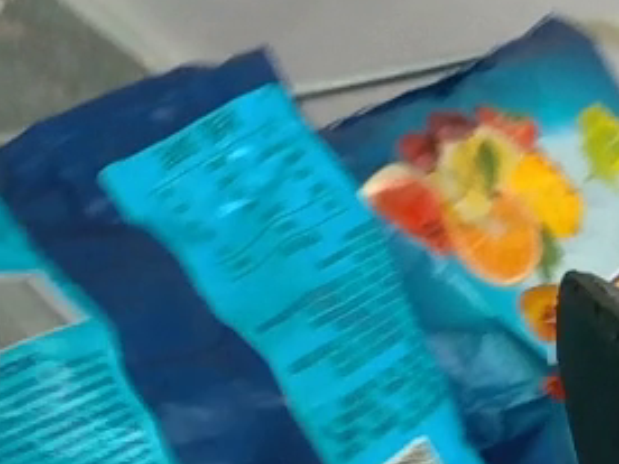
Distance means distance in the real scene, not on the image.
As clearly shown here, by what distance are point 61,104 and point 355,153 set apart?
45.5cm

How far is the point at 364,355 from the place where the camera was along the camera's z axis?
29.4 cm

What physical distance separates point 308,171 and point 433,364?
75 mm

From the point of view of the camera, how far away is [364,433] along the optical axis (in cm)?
28.0

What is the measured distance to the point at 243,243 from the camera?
30.0cm

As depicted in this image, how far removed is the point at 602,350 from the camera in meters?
0.13

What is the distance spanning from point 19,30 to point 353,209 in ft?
1.73

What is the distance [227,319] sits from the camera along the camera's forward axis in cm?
27.9

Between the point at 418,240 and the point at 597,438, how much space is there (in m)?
0.22

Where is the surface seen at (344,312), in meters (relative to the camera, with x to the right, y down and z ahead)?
(0.010, 0.024, 0.301)

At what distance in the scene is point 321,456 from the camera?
269 mm

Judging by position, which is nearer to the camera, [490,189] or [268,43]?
[490,189]

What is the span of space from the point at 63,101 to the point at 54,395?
555mm

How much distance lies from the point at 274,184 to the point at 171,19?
1.751ft

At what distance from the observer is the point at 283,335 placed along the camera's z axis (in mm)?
284

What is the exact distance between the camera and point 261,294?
0.29 m

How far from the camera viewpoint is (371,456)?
0.28 m

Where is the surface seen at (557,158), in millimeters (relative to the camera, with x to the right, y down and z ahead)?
(101, -31, 397)

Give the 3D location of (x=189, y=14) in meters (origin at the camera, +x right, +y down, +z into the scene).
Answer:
(-0.102, -0.183, 0.804)
